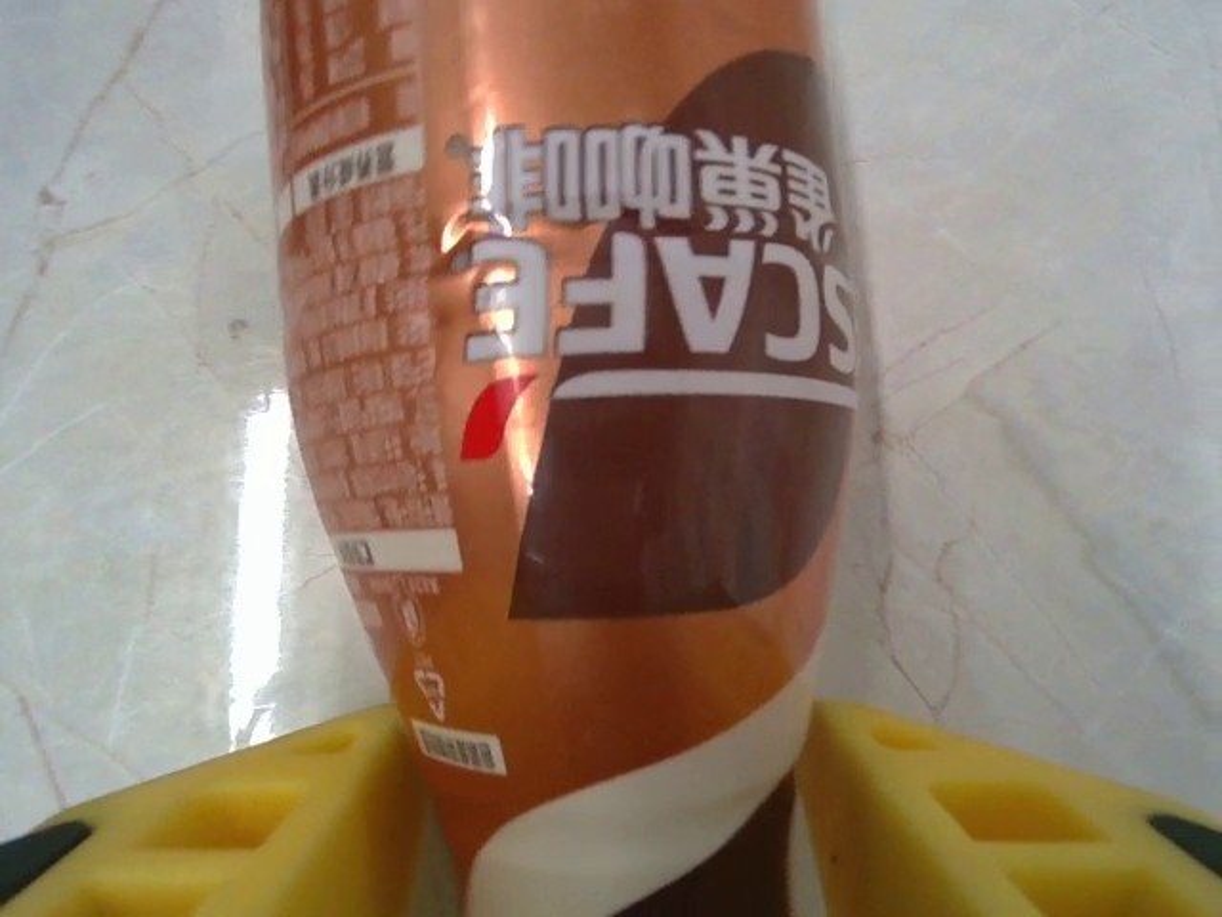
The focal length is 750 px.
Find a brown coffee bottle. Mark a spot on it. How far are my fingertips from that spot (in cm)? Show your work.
Where the fingertips would meet: at (614, 744), depth ≈ 9.3 cm
Brown coffee bottle: at (573, 383), depth ≈ 6.2 cm
Forward = object depth - fingertip depth = 6.2 - 9.3 = -3.1 cm
Right of the fingertips ≈ -0.4 cm
Down from the fingertips ≈ -4.1 cm
Total distance = √(forward² + right² + down²) = √((-3.1)² + (-0.4)² + (-4.1)²) = 5.2 cm
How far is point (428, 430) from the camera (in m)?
0.064
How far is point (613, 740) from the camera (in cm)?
6.6
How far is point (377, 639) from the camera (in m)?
0.073
